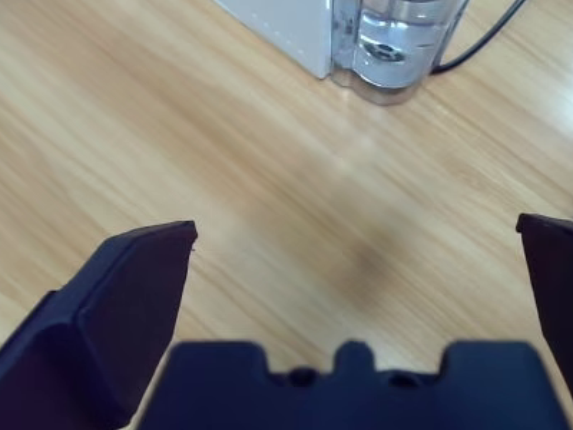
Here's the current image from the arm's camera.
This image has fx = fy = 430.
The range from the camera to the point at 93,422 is 8.7 cm.
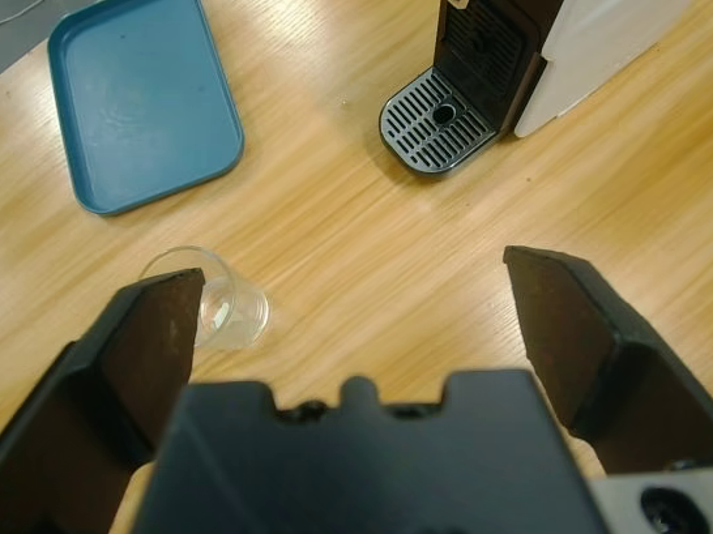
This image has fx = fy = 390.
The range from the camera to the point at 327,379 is 32.0 cm.
